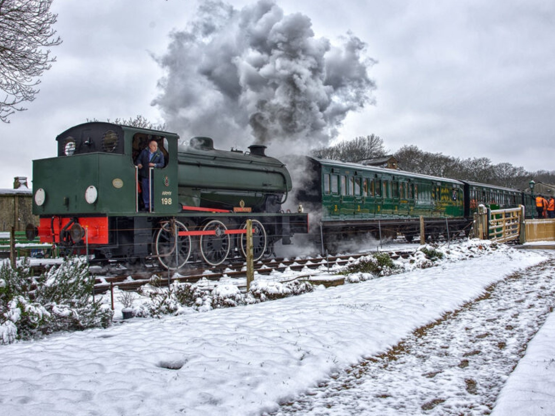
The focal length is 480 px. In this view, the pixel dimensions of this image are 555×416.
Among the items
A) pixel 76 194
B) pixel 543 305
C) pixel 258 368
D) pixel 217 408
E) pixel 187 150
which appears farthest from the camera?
pixel 187 150

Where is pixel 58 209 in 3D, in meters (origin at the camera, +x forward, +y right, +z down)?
(9.62, -4.22, 0.03)

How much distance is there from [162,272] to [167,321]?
144 inches

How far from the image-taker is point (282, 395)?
3.97m

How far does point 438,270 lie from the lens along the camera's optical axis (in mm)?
10742

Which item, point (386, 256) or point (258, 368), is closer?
point (258, 368)

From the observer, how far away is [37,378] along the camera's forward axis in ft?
13.4

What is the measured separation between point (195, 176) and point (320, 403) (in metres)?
7.77

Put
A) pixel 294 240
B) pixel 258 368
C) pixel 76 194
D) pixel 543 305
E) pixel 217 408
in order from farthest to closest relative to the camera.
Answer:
pixel 294 240, pixel 76 194, pixel 543 305, pixel 258 368, pixel 217 408

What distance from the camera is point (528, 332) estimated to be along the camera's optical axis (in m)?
5.71

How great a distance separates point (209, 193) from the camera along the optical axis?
11518 millimetres

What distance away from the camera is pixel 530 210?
32.9 meters

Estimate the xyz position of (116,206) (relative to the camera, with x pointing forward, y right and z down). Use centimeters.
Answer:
(929, -301, -3)

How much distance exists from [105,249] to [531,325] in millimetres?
7472

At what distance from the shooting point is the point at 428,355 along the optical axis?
5059mm

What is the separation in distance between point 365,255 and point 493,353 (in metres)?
7.52

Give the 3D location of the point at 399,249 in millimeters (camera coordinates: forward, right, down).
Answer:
(16043, 4126, 1408)

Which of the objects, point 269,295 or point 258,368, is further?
point 269,295

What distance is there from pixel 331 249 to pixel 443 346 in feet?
33.5

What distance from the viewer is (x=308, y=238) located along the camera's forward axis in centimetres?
1481

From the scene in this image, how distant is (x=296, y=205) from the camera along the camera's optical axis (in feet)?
50.1

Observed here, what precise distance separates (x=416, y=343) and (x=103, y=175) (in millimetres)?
6376
